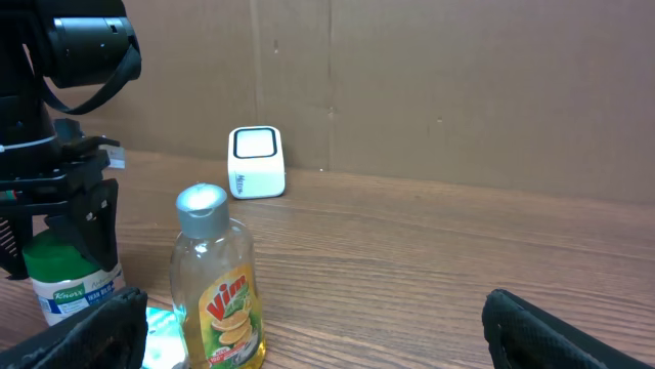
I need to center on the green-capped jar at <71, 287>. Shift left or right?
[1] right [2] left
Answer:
2
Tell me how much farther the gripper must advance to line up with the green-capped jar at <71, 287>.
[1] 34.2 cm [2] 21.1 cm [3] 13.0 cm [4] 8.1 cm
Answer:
3
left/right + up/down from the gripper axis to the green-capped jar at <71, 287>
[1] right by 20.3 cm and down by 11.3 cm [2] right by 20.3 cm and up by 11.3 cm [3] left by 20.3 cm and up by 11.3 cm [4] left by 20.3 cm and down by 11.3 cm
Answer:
4
